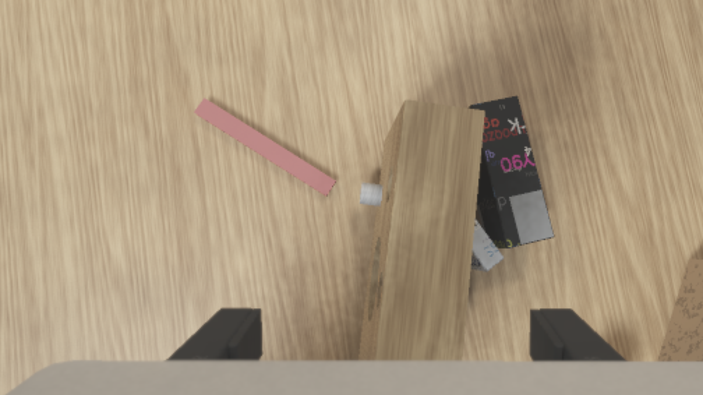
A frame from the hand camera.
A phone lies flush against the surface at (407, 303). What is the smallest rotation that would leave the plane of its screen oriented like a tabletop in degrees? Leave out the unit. 0
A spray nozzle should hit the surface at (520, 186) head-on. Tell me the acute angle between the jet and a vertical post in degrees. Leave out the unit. 0
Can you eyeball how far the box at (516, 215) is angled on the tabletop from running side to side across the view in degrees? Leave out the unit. 78
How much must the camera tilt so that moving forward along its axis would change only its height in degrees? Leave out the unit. 5
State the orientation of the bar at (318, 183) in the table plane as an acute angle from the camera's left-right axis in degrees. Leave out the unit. 32
